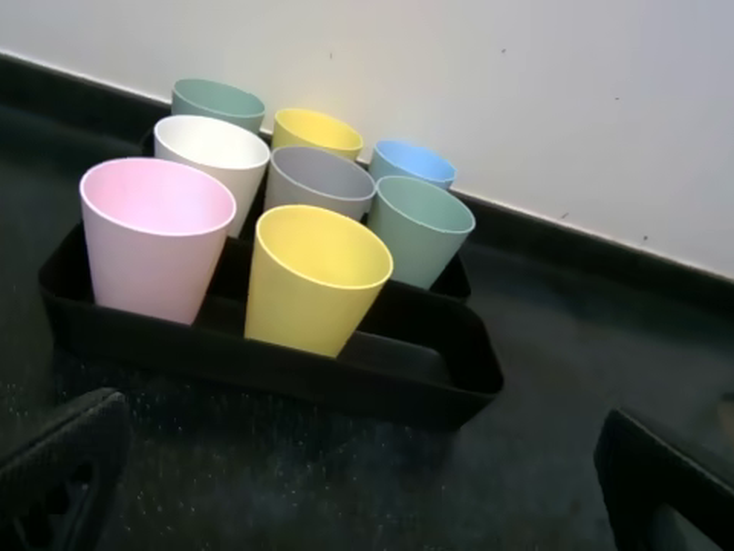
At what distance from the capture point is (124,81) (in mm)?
532

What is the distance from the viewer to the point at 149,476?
0.783 ft

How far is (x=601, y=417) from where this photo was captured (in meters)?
0.420

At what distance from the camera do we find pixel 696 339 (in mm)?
618

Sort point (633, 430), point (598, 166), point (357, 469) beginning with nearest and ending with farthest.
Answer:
point (633, 430) < point (357, 469) < point (598, 166)

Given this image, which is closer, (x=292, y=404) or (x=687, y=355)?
(x=292, y=404)

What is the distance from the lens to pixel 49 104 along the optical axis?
50.5 centimetres

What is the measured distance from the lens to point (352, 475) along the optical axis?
0.284m

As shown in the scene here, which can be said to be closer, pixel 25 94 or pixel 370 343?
pixel 370 343

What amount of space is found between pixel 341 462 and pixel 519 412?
0.533 feet

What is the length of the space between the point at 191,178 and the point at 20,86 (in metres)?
0.356

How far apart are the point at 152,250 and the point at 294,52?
371mm

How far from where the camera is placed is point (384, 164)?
44.6 centimetres

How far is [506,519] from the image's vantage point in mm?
298

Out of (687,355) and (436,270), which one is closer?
(436,270)

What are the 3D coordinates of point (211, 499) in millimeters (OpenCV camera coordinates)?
(-78, 112, 241)

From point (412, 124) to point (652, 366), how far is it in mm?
365

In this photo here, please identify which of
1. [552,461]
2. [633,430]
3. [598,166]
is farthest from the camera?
[598,166]

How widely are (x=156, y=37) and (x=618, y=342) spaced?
0.589m

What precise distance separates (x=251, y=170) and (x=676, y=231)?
1.965 ft

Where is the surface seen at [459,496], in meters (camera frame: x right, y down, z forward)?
(0.055, 0.133, 0.299)

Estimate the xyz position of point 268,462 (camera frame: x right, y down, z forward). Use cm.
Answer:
(-5.5, 10.4, 27.0)

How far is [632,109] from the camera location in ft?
1.928
